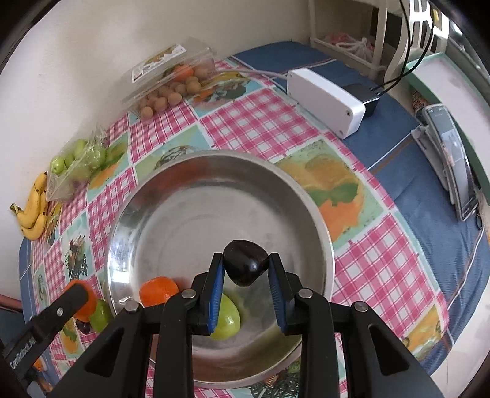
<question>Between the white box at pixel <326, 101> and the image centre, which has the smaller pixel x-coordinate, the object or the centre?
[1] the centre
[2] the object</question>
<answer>1</answer>
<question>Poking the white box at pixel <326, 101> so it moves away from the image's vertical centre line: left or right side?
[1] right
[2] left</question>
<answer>2</answer>
